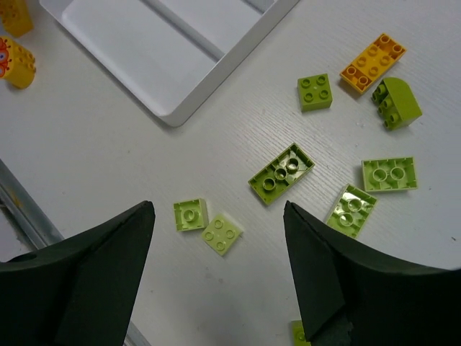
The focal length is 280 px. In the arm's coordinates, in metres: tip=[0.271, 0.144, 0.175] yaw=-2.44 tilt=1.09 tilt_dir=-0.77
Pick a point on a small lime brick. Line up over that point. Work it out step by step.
Small lime brick: pixel (221, 233)
Where the gripper would land: (252, 220)
Gap right in the image ≈ -0.031 m
Gap up in the image ≈ -0.015 m
Image right, in the arm's axes = (cos(yaw), sin(yaw)) = (cos(-2.44), sin(-2.44)) = (-0.764, -0.645)
Image up, in the arm's axes = (-sin(yaw), cos(yaw)) = (0.645, -0.764)
Move = gap right × image right + gap up × image up = -0.031 × (-0.764, -0.645) + (-0.015) × (0.645, -0.764) = (0.014, 0.031) m
New position = tip + move = (0.271, 0.144) + (0.014, 0.031) = (0.285, 0.175) m
Length of the move = √(0.014² + 0.031²) = 0.034 m
Lined up before the move (within 0.02 m)? 0.034 ≥ 0.02, so no
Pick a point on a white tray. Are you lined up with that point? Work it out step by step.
White tray: pixel (170, 50)
Where the gripper would land: (252, 220)
Gap right in the image ≈ -0.104 m
Gap up in the image ≈ 0.215 m
Image right, in the arm's axes = (cos(yaw), sin(yaw)) = (cos(-2.44), sin(-2.44)) = (-0.764, -0.645)
Image up, in the arm's axes = (-sin(yaw), cos(yaw)) = (0.645, -0.764)
Move = gap right × image right + gap up × image up = -0.104 × (-0.764, -0.645) + 0.215 × (0.645, -0.764) = (0.218, -0.097) m
New position = tip + move = (0.271, 0.144) + (0.218, -0.097) = (0.489, 0.047) m
Length of the move = √(0.218² + (-0.097)²) = 0.239 m
Lined up (within 0.02 m)? 0.239 ≥ 0.02, so no
